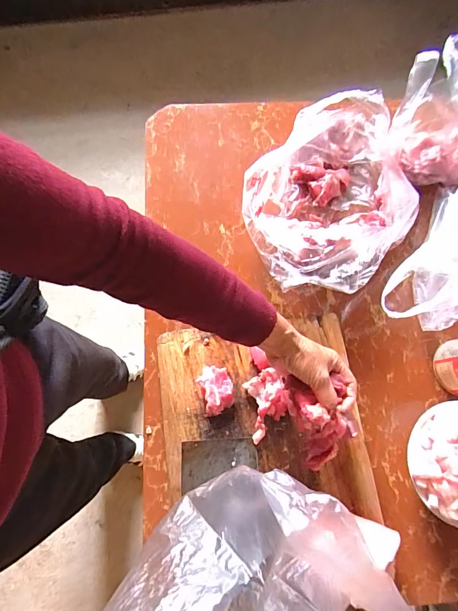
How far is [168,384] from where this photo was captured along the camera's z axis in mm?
502

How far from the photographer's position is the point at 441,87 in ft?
1.927

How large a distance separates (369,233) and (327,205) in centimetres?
11.0

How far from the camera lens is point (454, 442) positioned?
1.456ft

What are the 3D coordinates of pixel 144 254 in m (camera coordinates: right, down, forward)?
(-0.069, -0.041, 0.288)

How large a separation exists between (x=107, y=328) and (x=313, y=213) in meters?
0.806

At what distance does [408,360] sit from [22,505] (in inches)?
22.74

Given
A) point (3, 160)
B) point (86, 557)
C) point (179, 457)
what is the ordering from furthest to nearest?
point (86, 557)
point (179, 457)
point (3, 160)

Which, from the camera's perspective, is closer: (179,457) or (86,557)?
(179,457)

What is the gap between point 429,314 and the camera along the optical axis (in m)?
0.524

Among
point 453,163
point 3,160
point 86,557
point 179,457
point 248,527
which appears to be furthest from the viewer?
point 86,557

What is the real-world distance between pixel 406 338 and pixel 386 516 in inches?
10.16

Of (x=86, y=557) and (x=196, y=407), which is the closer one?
(x=196, y=407)

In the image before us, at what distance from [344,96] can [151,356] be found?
482 mm

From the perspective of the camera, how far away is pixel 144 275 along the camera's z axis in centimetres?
30.3

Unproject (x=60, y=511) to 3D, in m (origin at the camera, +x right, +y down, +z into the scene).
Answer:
(-0.259, 0.315, 0.540)

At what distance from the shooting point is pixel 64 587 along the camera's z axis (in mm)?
982

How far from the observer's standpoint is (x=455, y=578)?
46.9 cm

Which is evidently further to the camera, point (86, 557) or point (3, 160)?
point (86, 557)

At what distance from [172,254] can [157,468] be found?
0.339 metres

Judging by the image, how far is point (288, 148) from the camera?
1.849 ft

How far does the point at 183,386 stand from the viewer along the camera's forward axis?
50.1 centimetres

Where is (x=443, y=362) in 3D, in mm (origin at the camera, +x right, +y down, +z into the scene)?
(314, 83, 515)
